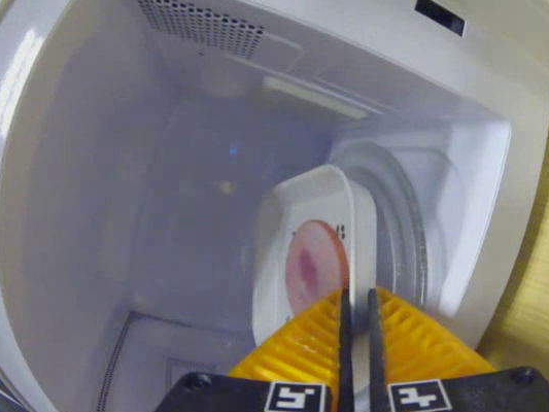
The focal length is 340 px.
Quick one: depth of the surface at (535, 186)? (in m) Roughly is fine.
0.12 metres.

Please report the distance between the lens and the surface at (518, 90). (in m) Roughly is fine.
0.11 metres.

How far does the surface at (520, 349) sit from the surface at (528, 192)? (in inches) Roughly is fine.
4 inches.

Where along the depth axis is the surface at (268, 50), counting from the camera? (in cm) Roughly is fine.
12 centimetres.

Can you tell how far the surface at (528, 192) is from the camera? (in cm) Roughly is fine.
12 centimetres.

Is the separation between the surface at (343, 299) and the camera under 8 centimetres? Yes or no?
No.

